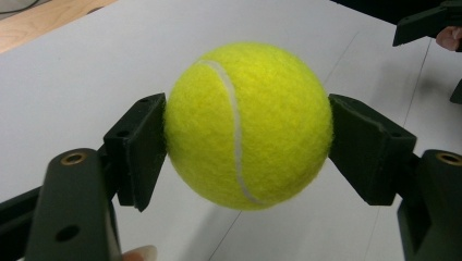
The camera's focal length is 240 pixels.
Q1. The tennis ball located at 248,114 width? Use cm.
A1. 6.5 cm

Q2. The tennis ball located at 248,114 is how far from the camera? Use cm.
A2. 7.7 cm

